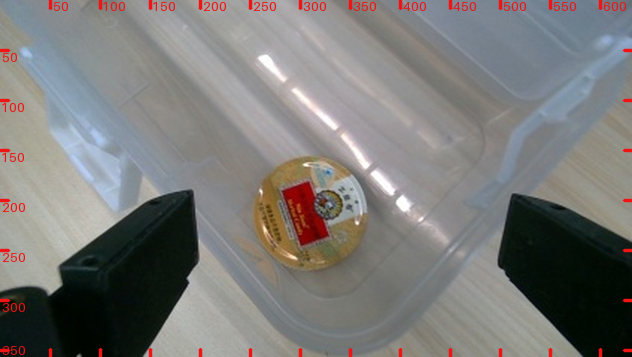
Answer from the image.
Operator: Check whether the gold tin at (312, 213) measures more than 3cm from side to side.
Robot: Yes.
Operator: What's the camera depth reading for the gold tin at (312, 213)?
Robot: 20cm.
